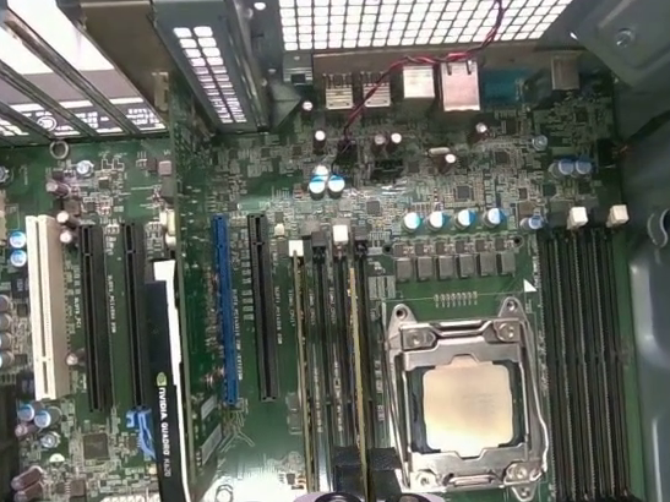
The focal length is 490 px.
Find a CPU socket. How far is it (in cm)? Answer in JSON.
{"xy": [467, 424], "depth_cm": 23.5}
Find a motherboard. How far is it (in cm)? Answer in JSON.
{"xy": [293, 301], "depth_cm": 24.1}
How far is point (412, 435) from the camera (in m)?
0.238
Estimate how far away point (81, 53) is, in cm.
16.1
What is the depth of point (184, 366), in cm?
16.8
